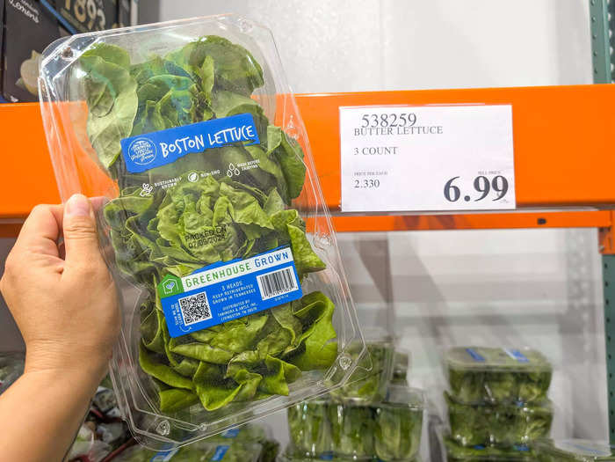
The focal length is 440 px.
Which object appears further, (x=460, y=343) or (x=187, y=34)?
(x=460, y=343)

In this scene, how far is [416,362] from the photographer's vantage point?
1528 millimetres

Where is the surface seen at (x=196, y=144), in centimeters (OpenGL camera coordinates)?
(-13, 10, -51)

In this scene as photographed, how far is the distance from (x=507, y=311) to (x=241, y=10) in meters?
1.40

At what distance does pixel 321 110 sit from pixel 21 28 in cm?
79

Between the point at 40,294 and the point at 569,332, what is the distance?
159 cm

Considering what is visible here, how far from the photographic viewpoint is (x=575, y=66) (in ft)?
4.91

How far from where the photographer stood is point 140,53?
0.58 m

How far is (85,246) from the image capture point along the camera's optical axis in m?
0.54

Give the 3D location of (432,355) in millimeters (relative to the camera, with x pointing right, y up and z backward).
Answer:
(431, -429, -1525)

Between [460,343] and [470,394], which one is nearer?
[470,394]

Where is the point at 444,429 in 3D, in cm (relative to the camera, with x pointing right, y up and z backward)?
(40, -57, -128)

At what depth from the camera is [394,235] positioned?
152cm

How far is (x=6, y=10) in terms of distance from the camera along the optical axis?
3.15ft

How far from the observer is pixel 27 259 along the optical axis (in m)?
0.55

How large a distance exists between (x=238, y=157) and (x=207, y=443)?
0.85 m

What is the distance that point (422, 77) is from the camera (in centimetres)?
150

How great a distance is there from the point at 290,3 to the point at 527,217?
106cm

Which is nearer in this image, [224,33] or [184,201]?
[184,201]

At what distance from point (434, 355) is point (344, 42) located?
1.12 metres

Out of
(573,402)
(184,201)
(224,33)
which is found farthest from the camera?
(573,402)

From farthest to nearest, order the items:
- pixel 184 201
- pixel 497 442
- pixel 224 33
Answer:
pixel 497 442, pixel 224 33, pixel 184 201

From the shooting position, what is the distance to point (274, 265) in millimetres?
505
